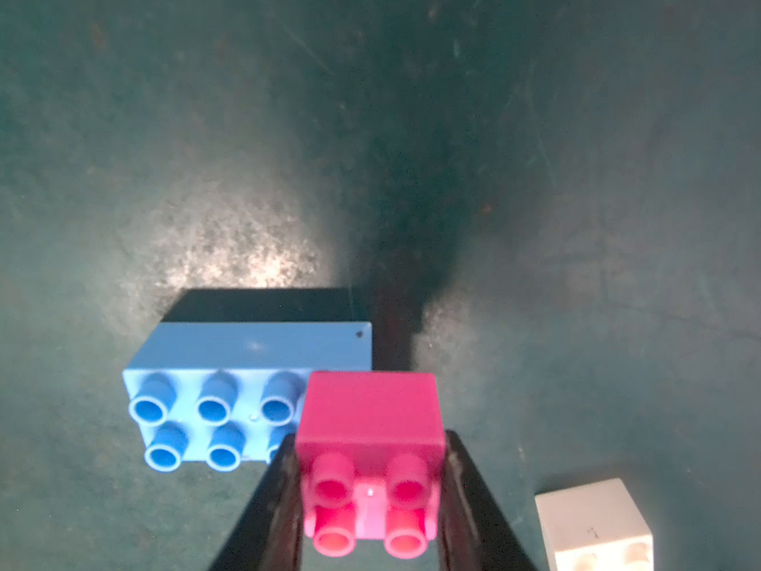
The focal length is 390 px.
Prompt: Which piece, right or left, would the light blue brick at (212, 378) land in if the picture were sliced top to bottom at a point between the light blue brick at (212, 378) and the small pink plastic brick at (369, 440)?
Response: Left

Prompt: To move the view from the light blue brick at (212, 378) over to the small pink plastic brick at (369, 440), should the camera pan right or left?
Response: Right

